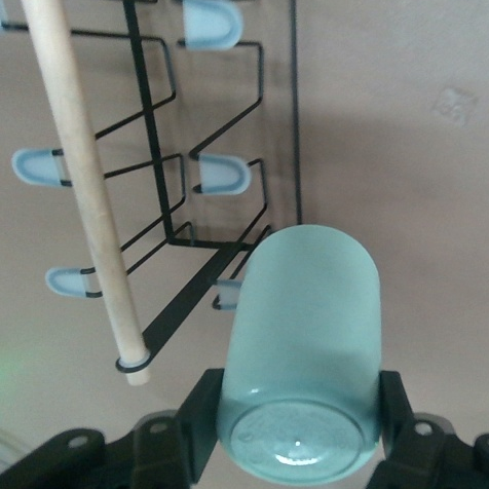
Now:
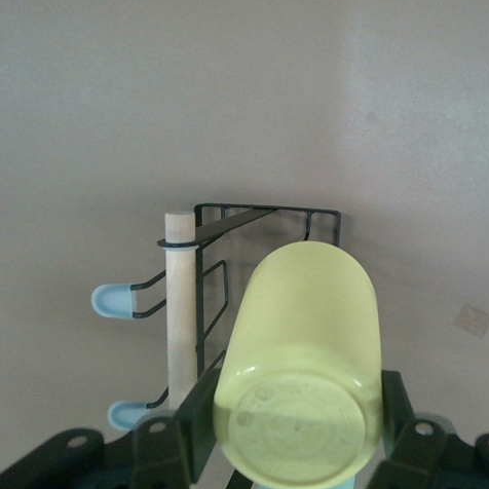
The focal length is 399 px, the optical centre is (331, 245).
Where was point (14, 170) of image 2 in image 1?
out of view
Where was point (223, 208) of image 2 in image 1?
out of view
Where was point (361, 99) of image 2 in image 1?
out of view
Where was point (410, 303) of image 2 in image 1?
[382, 86]
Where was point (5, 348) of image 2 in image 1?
out of view
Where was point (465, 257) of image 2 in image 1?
[447, 20]
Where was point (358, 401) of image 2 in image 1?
moved
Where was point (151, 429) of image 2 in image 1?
on the gripper
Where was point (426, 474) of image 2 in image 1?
on the gripper
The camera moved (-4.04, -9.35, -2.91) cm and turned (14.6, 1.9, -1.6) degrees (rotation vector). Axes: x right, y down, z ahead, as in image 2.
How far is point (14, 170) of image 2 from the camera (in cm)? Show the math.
In image 1: out of view, so can't triangulate
Depth: about 37.7 cm
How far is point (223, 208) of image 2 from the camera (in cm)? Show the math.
In image 1: out of view, so can't triangulate
Depth: about 35.8 cm
